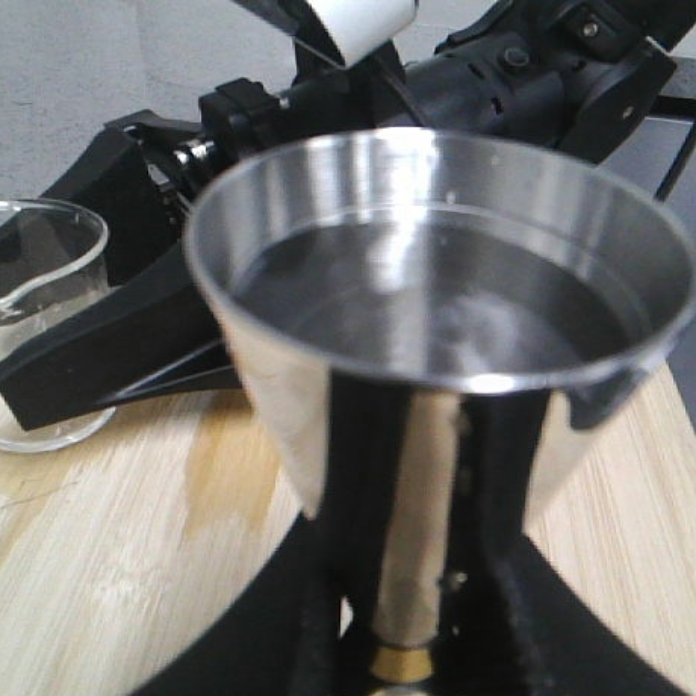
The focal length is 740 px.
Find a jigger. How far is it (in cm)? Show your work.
Position in the image: (439, 303)
Edge pixels: (410, 129), (410, 689)
Span in the image = 689 - 129 = 560 px
Physical span: about 7.1 cm
Depth = focal length * physical span / span in the image = 740 * 7.1 / 560 = 9.4 cm
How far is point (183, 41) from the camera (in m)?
0.588
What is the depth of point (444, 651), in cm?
7.5
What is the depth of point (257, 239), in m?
0.088
